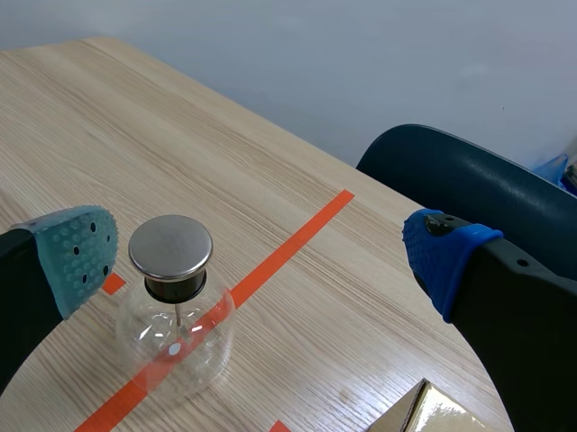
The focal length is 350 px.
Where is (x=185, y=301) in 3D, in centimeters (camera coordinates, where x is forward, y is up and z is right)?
(23.1, -5.8, -7.1)

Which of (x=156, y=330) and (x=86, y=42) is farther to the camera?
(x=86, y=42)

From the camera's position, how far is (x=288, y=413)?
30.1cm

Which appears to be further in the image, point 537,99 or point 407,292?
point 537,99

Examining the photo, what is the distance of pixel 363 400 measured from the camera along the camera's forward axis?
0.319 metres

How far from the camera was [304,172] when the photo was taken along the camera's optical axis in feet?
1.766

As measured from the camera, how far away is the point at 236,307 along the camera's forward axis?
36.0cm

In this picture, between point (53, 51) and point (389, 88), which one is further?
point (389, 88)

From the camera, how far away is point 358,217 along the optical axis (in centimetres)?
49.1

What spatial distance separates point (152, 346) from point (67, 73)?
59.0 cm

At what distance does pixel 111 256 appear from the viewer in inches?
4.19

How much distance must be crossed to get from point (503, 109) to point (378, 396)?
4.622 feet

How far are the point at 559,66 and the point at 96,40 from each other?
1527 millimetres

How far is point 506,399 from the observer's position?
76 millimetres

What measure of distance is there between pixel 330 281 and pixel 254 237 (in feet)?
0.344

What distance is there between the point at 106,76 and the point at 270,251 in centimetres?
48.2

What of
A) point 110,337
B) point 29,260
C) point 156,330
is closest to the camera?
point 29,260

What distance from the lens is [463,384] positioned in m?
0.347

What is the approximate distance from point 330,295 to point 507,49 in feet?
3.948

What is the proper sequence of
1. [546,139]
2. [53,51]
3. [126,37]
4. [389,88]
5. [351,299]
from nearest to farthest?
[351,299]
[53,51]
[126,37]
[389,88]
[546,139]

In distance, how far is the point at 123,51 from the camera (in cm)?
71.6

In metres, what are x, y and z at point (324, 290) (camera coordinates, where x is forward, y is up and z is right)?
(0.395, -0.086, 0.034)

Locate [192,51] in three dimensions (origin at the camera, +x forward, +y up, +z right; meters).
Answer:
(0.832, 0.385, -0.241)
